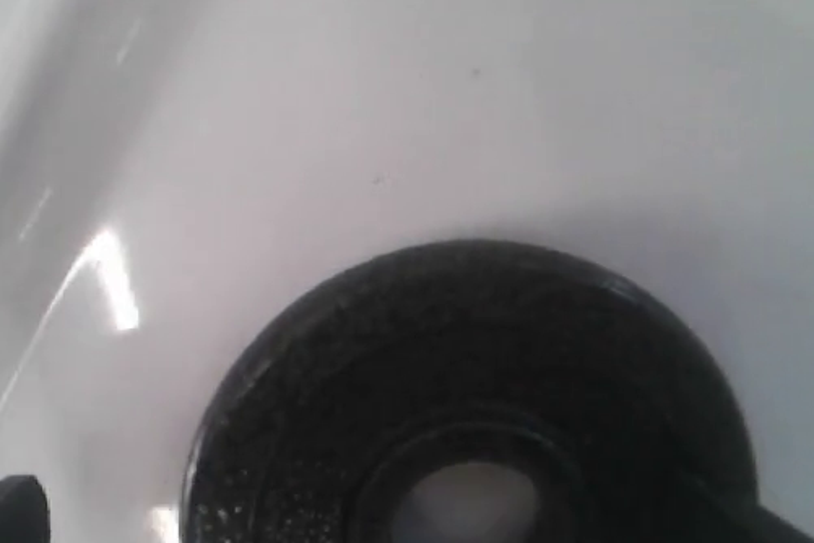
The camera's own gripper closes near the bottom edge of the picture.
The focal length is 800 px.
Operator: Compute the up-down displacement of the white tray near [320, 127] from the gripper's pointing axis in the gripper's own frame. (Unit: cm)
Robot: up by 5.4 centimeters
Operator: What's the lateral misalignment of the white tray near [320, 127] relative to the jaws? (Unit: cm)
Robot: left by 0.6 centimeters
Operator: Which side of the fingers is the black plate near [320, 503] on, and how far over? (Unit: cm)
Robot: left by 0.6 centimeters
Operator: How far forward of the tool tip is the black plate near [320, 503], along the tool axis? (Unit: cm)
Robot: about 0.8 centimeters
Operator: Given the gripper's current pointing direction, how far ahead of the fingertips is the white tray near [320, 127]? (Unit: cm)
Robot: about 3.8 centimeters
